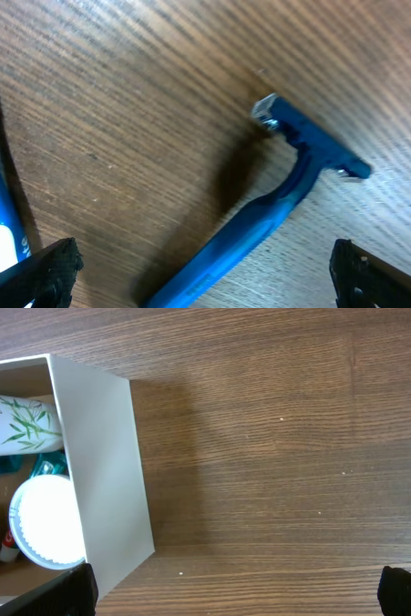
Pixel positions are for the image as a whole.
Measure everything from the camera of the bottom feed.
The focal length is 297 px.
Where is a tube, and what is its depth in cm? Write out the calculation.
Position in the image: (2, 423)
Opposite edges: (9, 396), (9, 455)
Apparent size = 455 - 396 = 59 px
Actual size ≈ 4.7 cm
Depth = focal length * actual size / apparent size = 297 * 4.7 / 59 = 23.7 cm
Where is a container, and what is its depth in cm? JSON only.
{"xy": [102, 464], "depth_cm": 24.4}
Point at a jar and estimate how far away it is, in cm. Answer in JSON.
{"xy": [47, 522], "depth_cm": 24.4}
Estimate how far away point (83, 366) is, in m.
0.233
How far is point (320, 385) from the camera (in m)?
0.276
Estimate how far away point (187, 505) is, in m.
0.309
